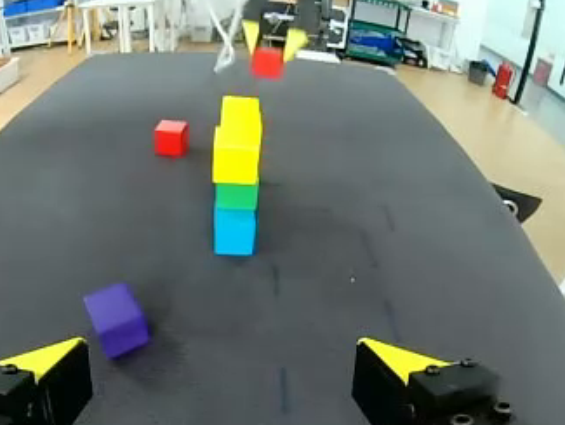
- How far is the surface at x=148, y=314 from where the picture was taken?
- 22.4 centimeters.
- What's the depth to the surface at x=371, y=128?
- 49.7 centimeters.
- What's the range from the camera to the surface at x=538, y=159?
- 236.4 centimeters.
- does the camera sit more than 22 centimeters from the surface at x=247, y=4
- Yep.
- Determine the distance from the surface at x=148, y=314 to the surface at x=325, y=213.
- 18.0 centimeters.
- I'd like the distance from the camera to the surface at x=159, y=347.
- 20.6 centimeters.
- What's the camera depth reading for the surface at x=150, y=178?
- 34.4 centimeters.
